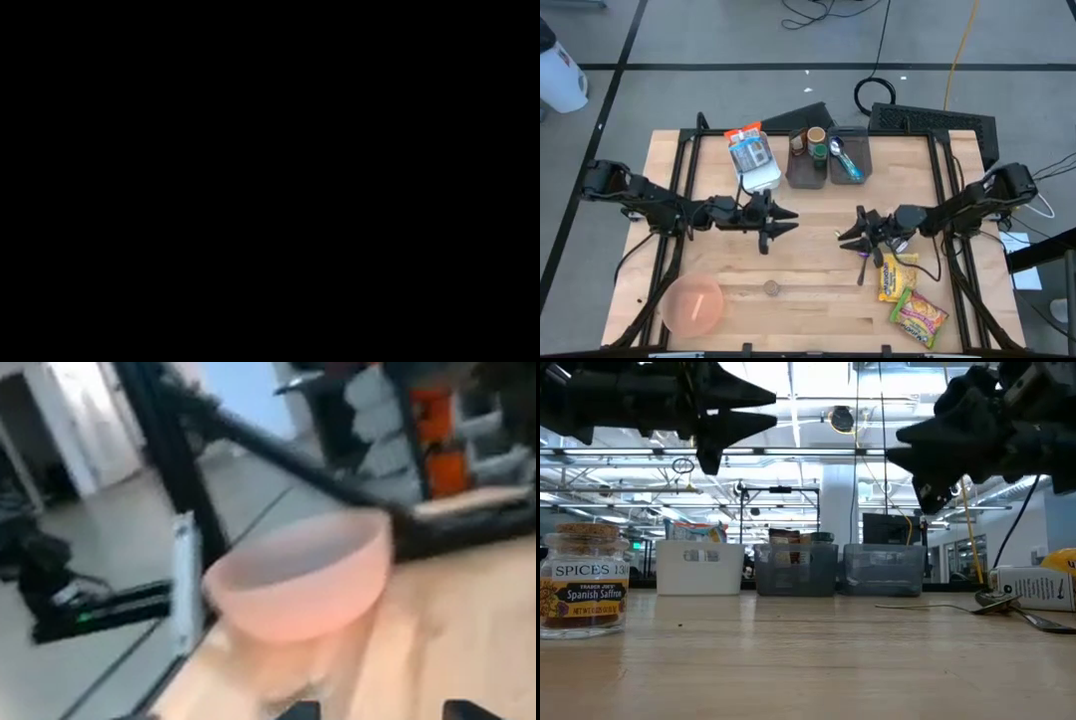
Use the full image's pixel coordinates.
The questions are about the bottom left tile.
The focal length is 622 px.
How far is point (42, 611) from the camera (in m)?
0.762
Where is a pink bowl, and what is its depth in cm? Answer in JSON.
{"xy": [302, 578], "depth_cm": 49.2}
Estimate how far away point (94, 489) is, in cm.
524.7
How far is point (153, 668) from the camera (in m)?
0.591
